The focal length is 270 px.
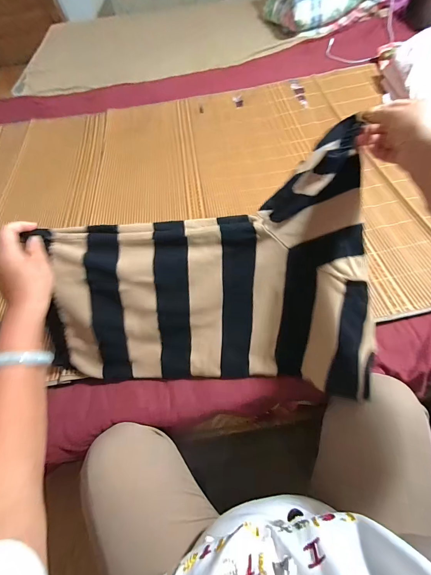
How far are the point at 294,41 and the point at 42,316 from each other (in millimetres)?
1494

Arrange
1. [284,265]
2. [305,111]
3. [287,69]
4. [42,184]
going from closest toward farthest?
1. [284,265]
2. [42,184]
3. [305,111]
4. [287,69]

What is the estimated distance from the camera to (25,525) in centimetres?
28.7

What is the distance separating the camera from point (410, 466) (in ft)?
1.227

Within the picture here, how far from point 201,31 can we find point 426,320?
175.0 centimetres

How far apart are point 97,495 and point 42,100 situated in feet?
4.147

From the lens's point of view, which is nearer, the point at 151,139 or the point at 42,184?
the point at 42,184

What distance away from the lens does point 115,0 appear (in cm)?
186.3

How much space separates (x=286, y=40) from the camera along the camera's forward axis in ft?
3.821

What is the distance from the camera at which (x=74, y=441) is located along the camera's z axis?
455 mm

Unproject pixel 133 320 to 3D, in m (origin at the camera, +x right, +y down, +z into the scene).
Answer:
(-0.131, 0.054, 0.450)

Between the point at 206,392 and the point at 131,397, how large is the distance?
5.20 inches

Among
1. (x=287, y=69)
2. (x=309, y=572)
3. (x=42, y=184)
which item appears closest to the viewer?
(x=309, y=572)

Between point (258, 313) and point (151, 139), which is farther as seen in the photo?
point (151, 139)

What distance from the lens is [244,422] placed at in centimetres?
57.0

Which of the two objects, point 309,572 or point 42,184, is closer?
point 309,572

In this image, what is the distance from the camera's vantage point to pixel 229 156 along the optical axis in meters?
0.825

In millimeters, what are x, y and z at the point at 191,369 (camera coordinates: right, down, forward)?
(-38, 140, 469)

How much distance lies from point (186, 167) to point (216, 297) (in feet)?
1.699

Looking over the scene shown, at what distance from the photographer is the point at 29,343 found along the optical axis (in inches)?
14.54

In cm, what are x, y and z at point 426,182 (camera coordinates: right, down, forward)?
(26.0, -13.0, 31.2)

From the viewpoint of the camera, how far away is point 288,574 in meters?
0.236

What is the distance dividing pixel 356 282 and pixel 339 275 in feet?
0.102
